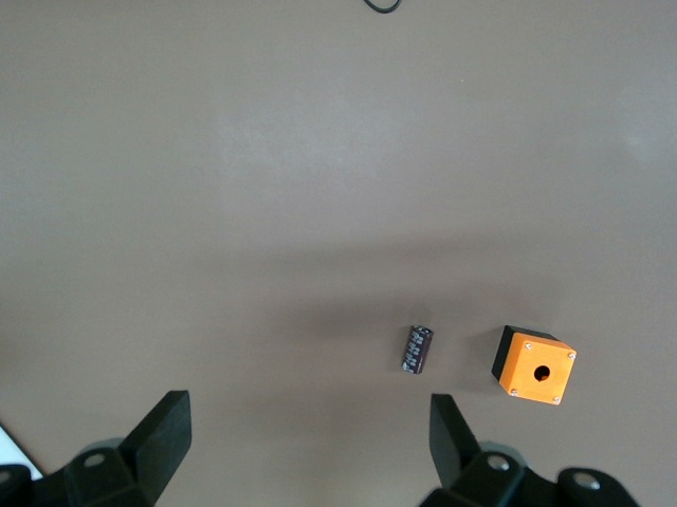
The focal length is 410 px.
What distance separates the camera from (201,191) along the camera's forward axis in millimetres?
554

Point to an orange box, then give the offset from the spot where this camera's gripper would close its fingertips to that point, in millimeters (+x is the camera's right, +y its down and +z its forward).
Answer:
(534, 364), offset (261, 83, 363)

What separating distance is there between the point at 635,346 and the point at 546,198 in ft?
0.853

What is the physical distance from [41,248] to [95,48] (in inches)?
11.08

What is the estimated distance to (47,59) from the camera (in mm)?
527

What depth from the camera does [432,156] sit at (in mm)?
546

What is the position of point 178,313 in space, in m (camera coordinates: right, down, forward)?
(-0.232, 0.083, 0.581)

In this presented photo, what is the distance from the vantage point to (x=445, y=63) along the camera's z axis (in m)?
0.527

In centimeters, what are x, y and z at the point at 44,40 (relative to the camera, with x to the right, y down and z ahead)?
(-38.1, -27.7, 52.3)

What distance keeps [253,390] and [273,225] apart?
0.805 ft

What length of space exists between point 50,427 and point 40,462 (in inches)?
2.40

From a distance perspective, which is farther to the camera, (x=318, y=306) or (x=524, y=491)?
(x=318, y=306)

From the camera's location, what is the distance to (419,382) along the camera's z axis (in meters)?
0.597

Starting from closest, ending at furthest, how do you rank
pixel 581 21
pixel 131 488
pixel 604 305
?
pixel 131 488, pixel 581 21, pixel 604 305

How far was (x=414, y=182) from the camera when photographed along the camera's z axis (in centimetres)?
55.1

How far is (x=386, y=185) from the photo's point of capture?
0.552 meters

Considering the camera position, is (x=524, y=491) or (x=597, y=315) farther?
(x=597, y=315)

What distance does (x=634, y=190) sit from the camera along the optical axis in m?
0.552
